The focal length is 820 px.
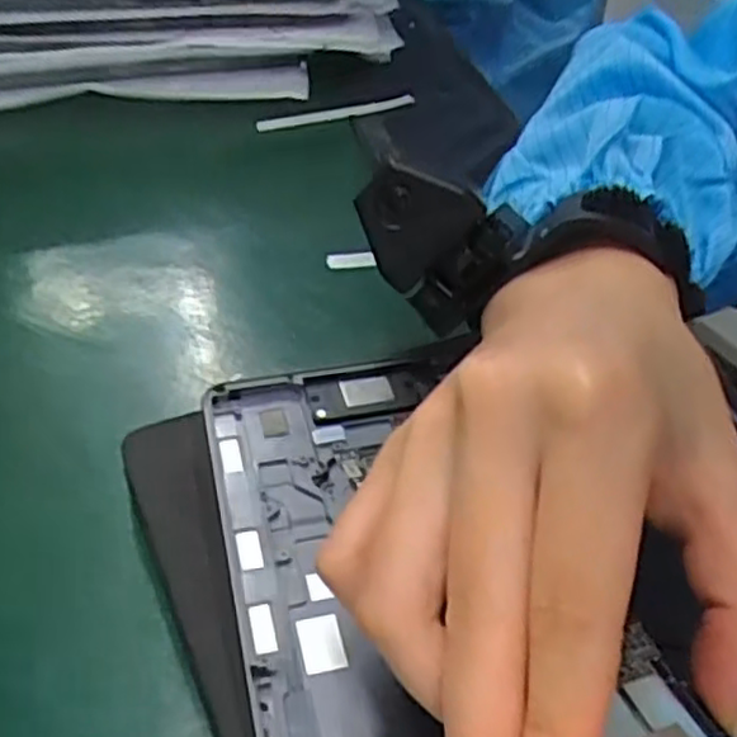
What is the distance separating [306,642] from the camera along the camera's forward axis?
207 millimetres

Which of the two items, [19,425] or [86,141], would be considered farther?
[86,141]

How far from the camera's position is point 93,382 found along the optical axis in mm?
309

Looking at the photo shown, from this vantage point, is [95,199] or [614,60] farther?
[95,199]

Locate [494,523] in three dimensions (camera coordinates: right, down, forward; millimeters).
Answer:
(23, 29, 154)

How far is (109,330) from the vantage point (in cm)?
32.3

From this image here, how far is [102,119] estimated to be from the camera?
1.534ft

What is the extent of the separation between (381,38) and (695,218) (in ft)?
0.98

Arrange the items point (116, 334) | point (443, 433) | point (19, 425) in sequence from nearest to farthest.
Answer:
point (443, 433) → point (19, 425) → point (116, 334)

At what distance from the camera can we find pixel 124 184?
19.66 inches

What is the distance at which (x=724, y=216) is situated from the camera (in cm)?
26.8

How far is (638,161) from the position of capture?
270 millimetres

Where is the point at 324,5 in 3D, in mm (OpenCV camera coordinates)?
(-26, -209, 482)

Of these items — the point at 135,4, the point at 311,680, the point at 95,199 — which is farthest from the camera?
the point at 95,199

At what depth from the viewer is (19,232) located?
0.53 m

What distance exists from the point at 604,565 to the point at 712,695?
0.144 feet

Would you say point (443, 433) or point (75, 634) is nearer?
point (443, 433)

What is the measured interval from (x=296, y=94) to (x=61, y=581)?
321 millimetres

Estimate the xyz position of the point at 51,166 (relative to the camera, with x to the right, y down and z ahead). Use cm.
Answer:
(-18.8, -12.0, 48.7)

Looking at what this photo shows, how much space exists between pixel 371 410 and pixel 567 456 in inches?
4.72

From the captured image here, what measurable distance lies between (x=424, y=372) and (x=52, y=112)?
299 mm

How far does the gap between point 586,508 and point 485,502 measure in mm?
18

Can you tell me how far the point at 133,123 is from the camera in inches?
18.59
